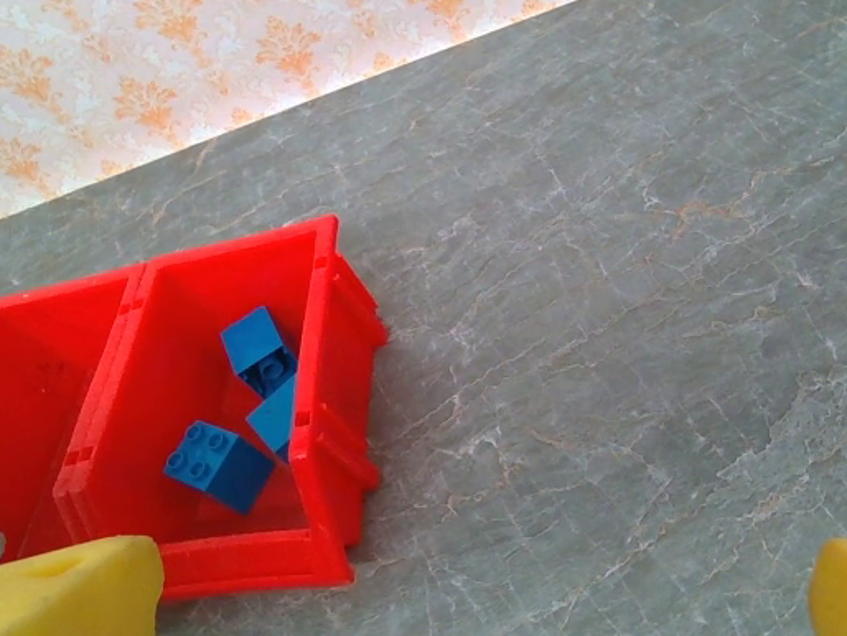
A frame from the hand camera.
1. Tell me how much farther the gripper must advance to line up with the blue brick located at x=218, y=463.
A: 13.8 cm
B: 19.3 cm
B: 19.3 cm
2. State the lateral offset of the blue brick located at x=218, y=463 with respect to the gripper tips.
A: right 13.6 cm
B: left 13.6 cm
B: left 13.6 cm
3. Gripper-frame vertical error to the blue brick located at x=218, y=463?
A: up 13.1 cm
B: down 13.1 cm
B: down 13.1 cm
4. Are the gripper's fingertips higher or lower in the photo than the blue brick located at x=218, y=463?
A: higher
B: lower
B: lower
